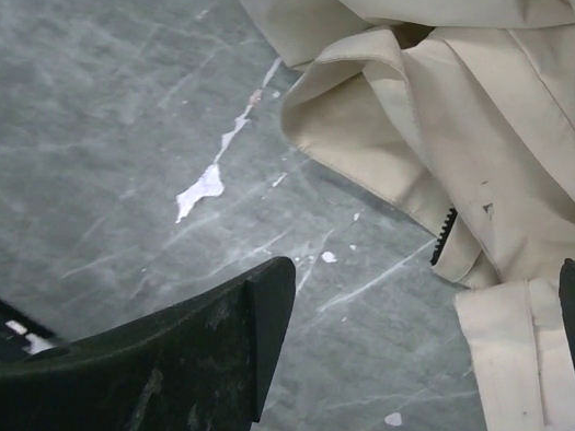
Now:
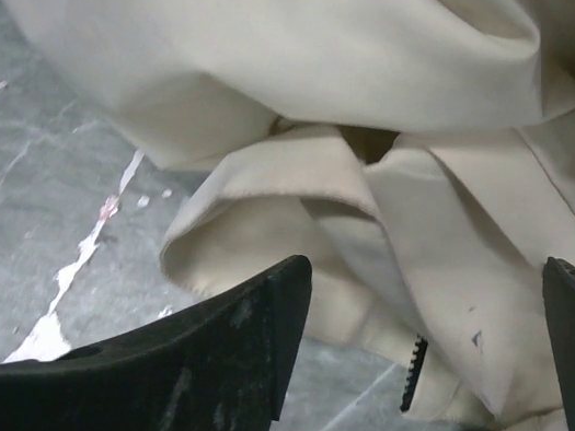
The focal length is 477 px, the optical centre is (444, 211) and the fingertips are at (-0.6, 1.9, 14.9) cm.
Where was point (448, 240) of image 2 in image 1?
[462, 116]
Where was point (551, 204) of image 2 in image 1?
[540, 96]
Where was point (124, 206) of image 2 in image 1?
[264, 96]
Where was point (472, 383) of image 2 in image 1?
[482, 243]
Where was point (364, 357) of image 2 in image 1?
[412, 228]
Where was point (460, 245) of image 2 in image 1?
[472, 123]
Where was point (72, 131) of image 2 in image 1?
[240, 43]
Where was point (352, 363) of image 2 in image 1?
[403, 232]
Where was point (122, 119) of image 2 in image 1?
[267, 24]
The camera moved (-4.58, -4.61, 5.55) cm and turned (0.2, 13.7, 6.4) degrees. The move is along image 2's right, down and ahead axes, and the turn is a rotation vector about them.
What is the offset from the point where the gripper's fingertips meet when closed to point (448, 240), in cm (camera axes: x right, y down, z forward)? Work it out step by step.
In image 1: (462, 116)
Lens distortion: small
Without the rotation = (462, 116) rotated by (-0.2, -13.7, -6.4) degrees = (336, 121)
Shift in y = 121 - 240 = -119 px
Pixels from centre = 121 - 211 = -90 px
Depth = (focal length × move down - pixels from centre × move ahead) / shift = (477 × (-4.61) - (-90) × 5.55) / (-119) = (-2198.97 - (-499.5)) / (-119) = -1699.47 / (-119) = 14.3 cm
Right of the camera = (x - centre x) × depth / focal length = (448 - 444) × 14.3 / 477 = 0.1 cm
Down from the camera = (y - centre y) × depth / focal length = (240 - 211) × 14.3 / 477 = 0.9 cm
Offset = (right, down, depth) - fingertips = (0.1, 0.9, 14.3) - (-0.6, 1.9, 14.9) = (0.7, -1.0, -0.6) cm
Is that point where the fingertips would close? maybe
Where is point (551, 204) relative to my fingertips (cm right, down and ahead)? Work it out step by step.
In image 1: (540, 96)
Lens distortion: small
Without the rotation = (540, 96) rotated by (-0.2, -13.7, -6.4) degrees = (412, 96)
Shift in x = 412 - 551 = -139 px
Pixels from centre = 412 - 444 = -32 px
Depth = (focal length × move right - pixels from centre × move ahead) / shift = (477 × (-4.58) - (-32) × 5.55) / (-139) = (-2184.66 - (-177.6)) / (-139) = -2007.06 / (-139) = 14.4 cm
Right of the camera = (x - centre x) × depth / focal length = (551 - 444) × 14.4 / 477 = 3.2 cm
Down from the camera = (y - centre y) × depth / focal length = (204 - 211) × 14.4 / 477 = -0.2 cm
Offset = (right, down, depth) - fingertips = (3.2, -0.2, 14.4) - (-0.6, 1.9, 14.9) = (3.8, -2.1, -0.5) cm
Is that point where the fingertips would close? maybe
